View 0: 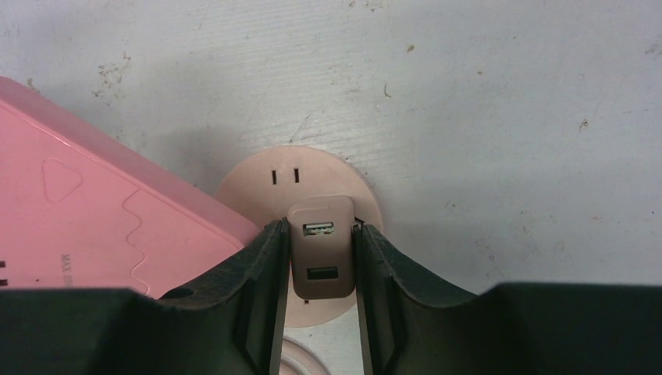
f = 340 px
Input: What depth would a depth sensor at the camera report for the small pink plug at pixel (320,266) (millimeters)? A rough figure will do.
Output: Approx. 136 millimetres
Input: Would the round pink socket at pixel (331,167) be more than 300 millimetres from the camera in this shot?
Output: Nope
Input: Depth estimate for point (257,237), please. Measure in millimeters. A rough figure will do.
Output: Approx. 120 millimetres
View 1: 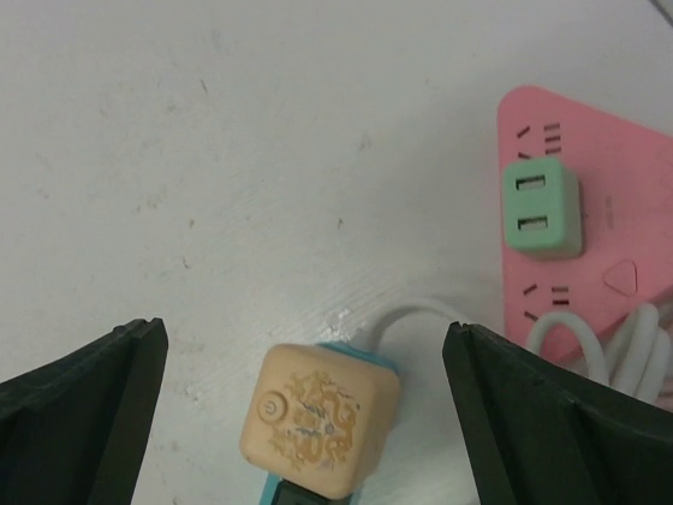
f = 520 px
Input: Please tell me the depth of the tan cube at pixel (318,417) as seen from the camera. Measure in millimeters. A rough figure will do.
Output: Approx. 232 millimetres
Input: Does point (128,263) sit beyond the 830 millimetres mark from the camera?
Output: Nope
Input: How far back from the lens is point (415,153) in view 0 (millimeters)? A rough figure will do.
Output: Approx. 202 millimetres
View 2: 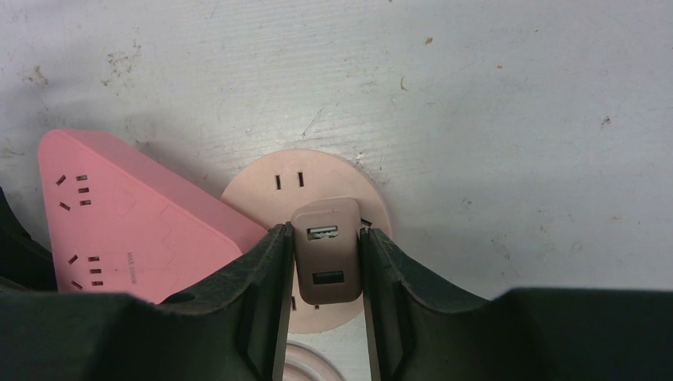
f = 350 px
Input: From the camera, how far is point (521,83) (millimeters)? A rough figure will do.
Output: Approx. 192 millimetres
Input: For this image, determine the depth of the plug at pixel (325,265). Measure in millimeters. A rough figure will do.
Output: Approx. 135 millimetres
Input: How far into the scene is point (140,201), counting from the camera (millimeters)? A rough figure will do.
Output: Approx. 163 millimetres
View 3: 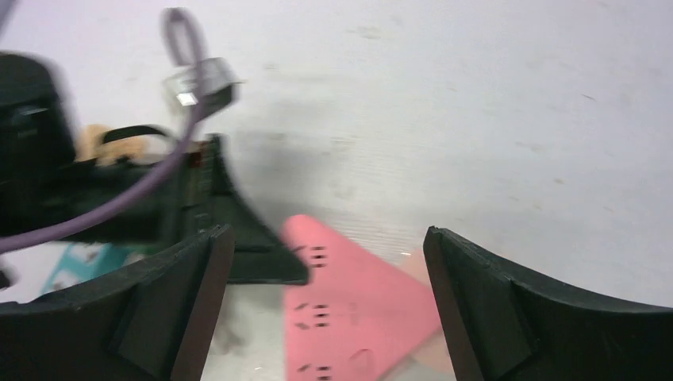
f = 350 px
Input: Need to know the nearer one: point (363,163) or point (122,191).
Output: Point (122,191)
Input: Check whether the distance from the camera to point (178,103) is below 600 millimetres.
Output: Yep
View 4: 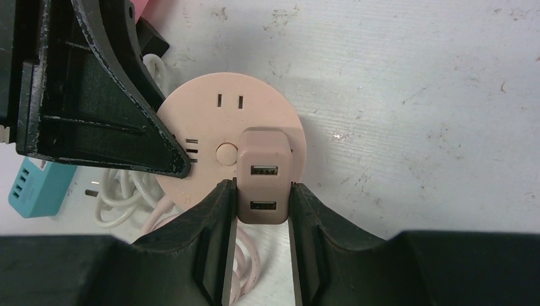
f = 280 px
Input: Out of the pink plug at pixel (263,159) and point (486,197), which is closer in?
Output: The pink plug at pixel (263,159)
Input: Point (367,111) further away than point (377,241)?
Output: Yep
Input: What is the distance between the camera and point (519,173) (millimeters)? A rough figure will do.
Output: Approx. 190 millimetres
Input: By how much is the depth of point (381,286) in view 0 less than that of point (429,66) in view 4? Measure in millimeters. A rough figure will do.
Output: 127 millimetres
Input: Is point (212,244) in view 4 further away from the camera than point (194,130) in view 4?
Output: Nope
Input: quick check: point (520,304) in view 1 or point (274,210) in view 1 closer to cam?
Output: Point (520,304) in view 1
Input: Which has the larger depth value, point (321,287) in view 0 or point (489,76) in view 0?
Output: Point (489,76) in view 0
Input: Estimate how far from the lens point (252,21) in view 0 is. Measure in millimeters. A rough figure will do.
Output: Approx. 218 millimetres
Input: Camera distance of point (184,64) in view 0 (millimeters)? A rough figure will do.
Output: Approx. 226 millimetres
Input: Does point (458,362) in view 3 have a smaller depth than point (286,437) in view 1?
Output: Yep
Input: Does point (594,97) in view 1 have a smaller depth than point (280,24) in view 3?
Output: Yep
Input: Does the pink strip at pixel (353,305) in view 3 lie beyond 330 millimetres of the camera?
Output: Nope
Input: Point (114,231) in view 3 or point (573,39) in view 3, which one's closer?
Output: Point (114,231) in view 3
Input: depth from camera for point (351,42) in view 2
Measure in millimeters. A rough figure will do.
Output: Approx. 207 millimetres
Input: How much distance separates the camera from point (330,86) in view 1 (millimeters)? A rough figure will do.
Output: Approx. 353 millimetres
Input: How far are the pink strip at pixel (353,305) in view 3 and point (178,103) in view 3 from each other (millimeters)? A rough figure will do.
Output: Approx. 193 millimetres
